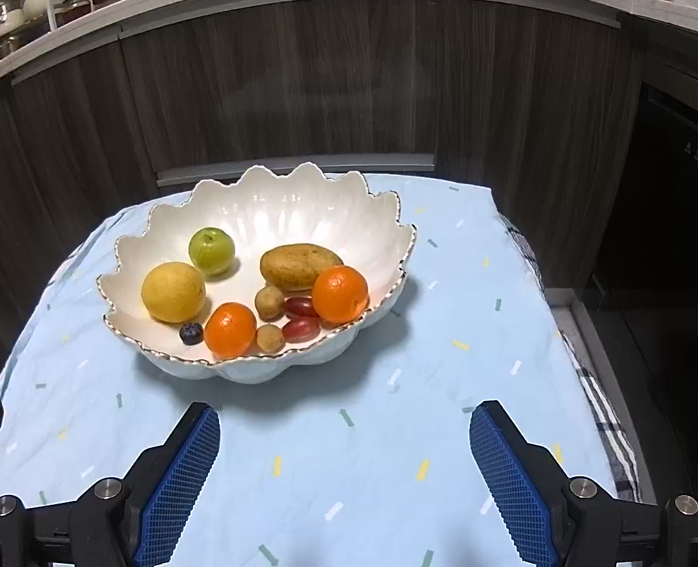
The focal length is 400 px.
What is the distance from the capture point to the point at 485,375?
288 millimetres

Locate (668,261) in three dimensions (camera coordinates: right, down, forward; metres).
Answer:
(0.561, -0.045, 0.540)

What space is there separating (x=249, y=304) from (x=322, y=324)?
77 mm

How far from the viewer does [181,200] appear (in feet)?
1.77

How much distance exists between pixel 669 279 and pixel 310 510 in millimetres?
686

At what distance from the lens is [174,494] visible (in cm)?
7.4

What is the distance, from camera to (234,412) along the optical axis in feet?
0.92

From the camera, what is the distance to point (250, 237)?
17.00 inches

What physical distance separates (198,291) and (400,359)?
180mm

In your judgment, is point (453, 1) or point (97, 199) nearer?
point (453, 1)

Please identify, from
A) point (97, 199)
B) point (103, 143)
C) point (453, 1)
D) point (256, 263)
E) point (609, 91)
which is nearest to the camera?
point (256, 263)

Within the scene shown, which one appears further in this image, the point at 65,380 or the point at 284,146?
the point at 284,146

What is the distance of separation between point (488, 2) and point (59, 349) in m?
0.78

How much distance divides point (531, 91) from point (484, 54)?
11.3 centimetres

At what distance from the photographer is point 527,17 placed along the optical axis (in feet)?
1.73

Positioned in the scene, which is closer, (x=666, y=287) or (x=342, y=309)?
(x=342, y=309)

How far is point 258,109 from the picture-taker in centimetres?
68.1

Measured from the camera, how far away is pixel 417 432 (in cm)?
26.0

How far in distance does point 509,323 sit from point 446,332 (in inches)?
2.19

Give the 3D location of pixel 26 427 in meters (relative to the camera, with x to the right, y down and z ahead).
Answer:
(-0.288, 0.125, 0.255)

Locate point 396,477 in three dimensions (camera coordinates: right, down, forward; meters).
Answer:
(0.031, 0.124, 0.235)

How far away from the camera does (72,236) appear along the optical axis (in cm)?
87.8

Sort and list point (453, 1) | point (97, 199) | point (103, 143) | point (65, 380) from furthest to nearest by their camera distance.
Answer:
point (97, 199)
point (103, 143)
point (453, 1)
point (65, 380)
